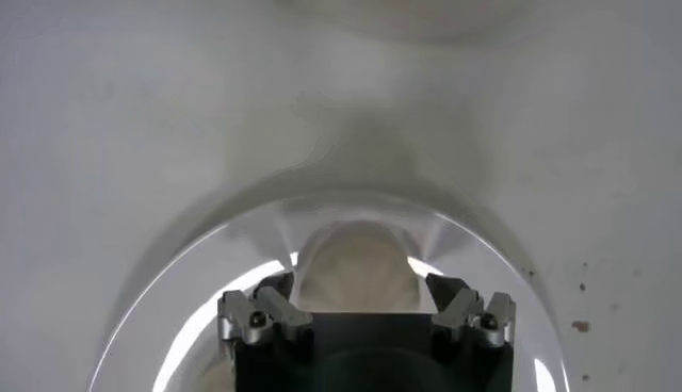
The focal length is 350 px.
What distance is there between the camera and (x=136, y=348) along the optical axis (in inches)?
8.30

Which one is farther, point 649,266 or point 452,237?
point 649,266

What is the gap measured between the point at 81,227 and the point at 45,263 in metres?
0.032

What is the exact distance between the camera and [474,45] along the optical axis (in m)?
0.261

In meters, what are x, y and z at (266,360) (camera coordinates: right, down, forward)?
(-0.030, 0.063, 0.133)

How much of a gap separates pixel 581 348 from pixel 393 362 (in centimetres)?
21.9

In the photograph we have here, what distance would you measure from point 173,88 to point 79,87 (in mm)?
61

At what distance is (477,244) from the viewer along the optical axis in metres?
0.233

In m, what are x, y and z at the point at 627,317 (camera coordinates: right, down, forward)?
(0.221, 0.094, 0.271)

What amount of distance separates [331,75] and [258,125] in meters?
0.063

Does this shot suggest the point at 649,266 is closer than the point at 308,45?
No

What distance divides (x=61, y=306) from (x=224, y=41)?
0.208 metres

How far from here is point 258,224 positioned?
220 mm

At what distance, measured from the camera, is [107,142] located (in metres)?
0.233

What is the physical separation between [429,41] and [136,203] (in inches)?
9.34

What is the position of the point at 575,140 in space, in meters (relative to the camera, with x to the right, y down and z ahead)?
(0.179, -0.045, 0.268)

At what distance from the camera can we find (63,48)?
0.759ft

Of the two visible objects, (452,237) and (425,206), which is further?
(425,206)

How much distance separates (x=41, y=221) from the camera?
8.94 inches

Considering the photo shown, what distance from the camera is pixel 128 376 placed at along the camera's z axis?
211 millimetres

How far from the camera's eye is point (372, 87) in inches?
9.93
